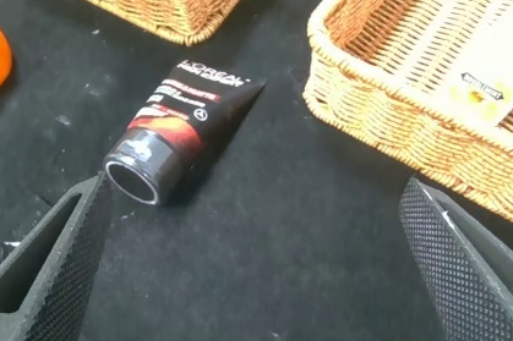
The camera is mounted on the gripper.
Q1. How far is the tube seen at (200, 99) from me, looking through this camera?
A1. 28.2 centimetres.

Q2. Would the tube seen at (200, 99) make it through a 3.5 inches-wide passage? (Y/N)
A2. Y.

